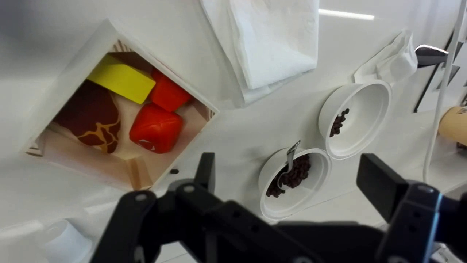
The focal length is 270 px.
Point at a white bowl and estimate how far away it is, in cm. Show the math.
Location: (363, 98)
Endpoints: (330, 155), (371, 81)
Apparent size = sqrt((371 - 330)^2 + (155 - 81)^2) = 85 px
Physical size ≈ 13.9 cm
Depth = focal length * physical size / apparent size = 270 * 13.9 / 85 = 44.2 cm
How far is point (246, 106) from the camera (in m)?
0.393
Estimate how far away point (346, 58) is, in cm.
44.4
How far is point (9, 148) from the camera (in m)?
0.273
